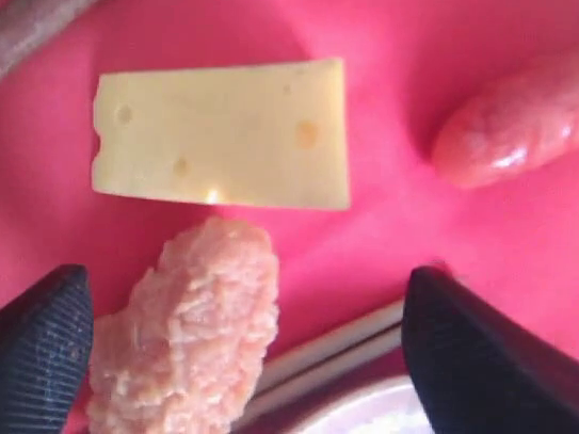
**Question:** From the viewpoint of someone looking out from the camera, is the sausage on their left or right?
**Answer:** right

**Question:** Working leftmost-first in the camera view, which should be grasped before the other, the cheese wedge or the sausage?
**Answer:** the cheese wedge

